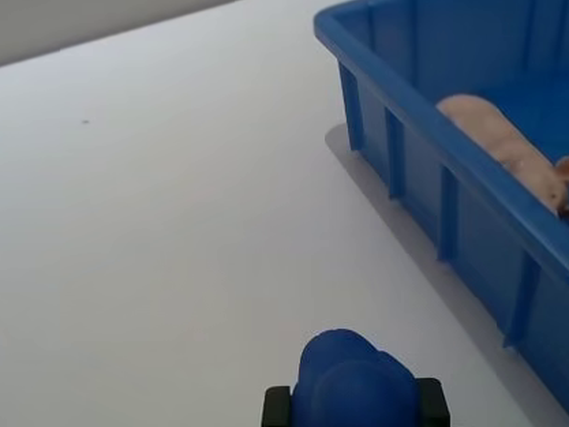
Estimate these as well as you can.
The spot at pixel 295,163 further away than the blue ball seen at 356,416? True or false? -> True.
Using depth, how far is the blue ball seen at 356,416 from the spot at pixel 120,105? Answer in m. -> 0.271
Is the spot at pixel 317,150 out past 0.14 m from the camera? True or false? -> True.
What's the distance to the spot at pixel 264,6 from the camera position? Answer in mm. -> 440
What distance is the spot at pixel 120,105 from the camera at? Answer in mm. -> 346
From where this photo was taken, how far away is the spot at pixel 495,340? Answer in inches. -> 7.5
